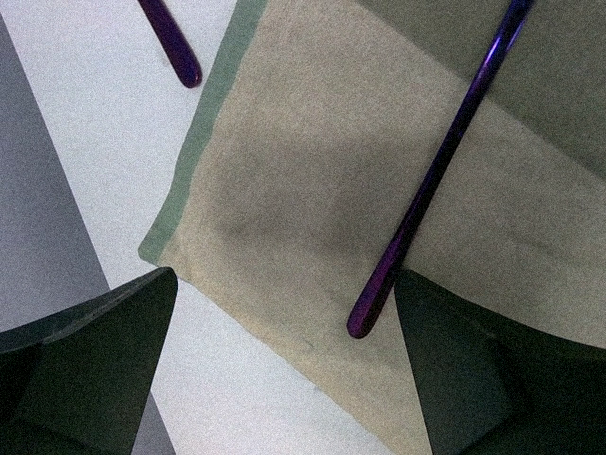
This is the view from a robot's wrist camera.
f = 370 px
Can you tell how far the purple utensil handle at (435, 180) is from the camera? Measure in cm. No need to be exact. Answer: About 12 cm from the camera.
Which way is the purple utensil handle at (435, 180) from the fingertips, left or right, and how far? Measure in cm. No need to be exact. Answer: From here, 5 cm to the right.
